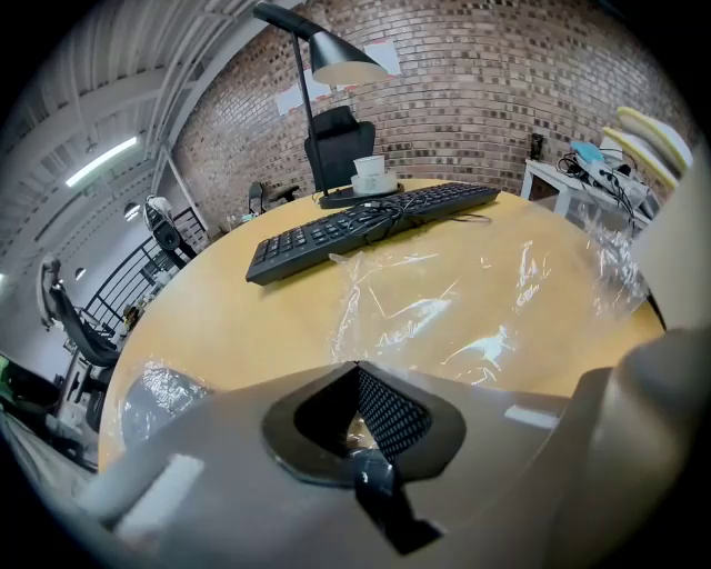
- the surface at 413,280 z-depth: 16 cm
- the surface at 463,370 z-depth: 9 cm
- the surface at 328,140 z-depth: 94 cm
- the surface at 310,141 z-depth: 96 cm
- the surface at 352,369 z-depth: 9 cm
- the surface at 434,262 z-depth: 18 cm
